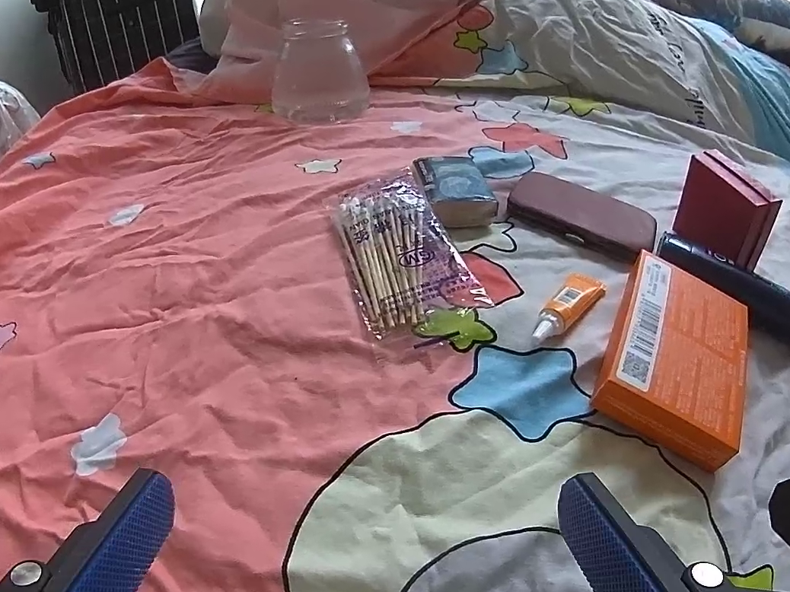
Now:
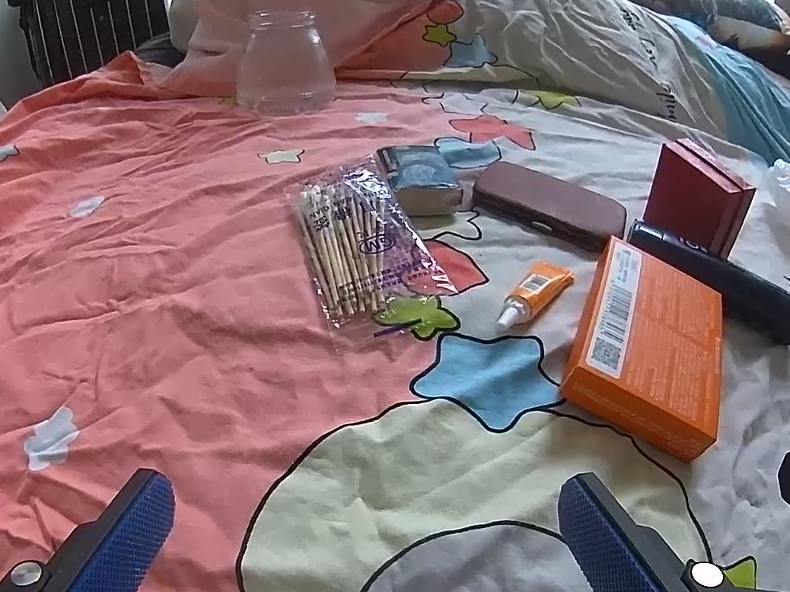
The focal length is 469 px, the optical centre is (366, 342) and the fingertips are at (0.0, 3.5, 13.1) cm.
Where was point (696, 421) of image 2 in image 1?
[720, 433]
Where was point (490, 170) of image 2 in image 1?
[524, 180]
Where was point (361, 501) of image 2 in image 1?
[401, 508]
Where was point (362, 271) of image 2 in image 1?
[402, 284]
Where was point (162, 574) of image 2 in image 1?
[209, 576]
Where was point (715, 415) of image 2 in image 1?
[739, 427]
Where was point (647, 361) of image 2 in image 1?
[674, 374]
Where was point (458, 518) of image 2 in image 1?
[493, 524]
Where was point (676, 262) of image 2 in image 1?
[703, 274]
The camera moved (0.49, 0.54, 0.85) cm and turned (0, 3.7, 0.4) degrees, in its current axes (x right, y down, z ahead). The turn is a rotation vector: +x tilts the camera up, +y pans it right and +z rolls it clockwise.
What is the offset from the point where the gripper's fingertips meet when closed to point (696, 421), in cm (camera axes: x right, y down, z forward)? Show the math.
Match in image 1: (720, 433)
Lens distortion: too large to triangulate
Estimated depth ≈ 16.1 cm
Right of the camera ≈ 14.0 cm
Down from the camera ≈ 3.4 cm
Offset = (right, down, depth) - fingertips = (14.0, 3.4, 16.1) - (0.0, 3.5, 13.1) = (14.0, -0.1, 3.0) cm
Is that point where the fingertips would close? no
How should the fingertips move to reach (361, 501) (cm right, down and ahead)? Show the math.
Match in image 1: (401, 508)
Lens distortion: too large to triangulate
Estimated depth ≈ 16.6 cm
Right of the camera ≈ -0.2 cm
Down from the camera ≈ 5.9 cm
Offset = (right, down, depth) - fingertips = (-0.2, 5.9, 16.6) - (0.0, 3.5, 13.1) = (-0.2, 2.4, 3.5) cm
Is that point where the fingertips would close? no
